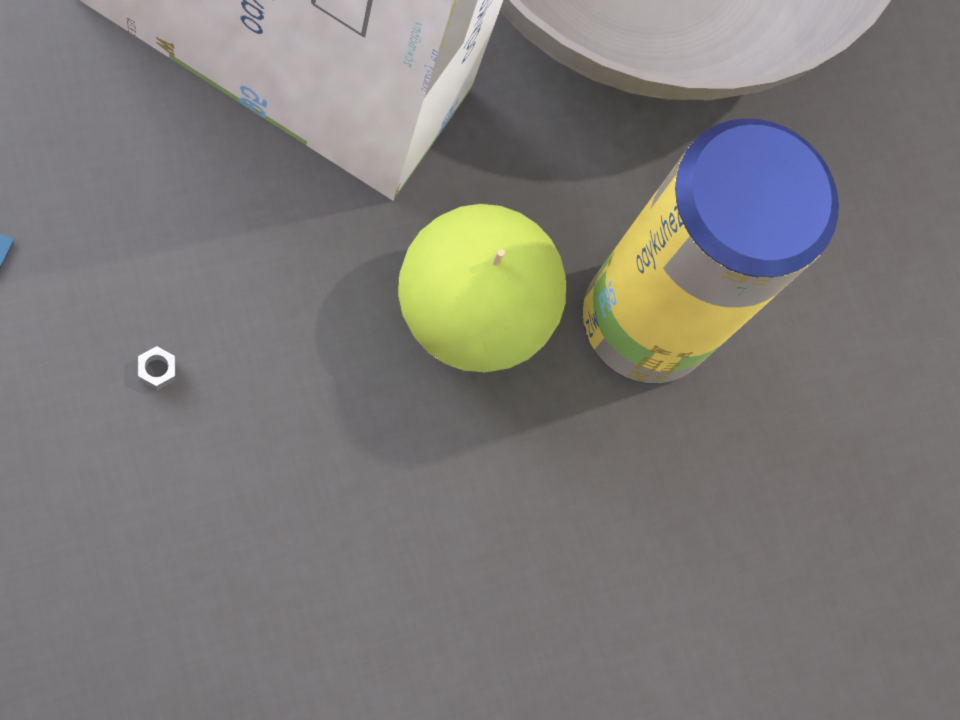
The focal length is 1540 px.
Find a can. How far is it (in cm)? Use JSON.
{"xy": [710, 249], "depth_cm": 47.0}
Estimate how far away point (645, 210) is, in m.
0.52
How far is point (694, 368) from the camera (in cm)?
58.8
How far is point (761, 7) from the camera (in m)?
0.64
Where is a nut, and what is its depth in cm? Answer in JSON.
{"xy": [150, 357], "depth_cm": 56.0}
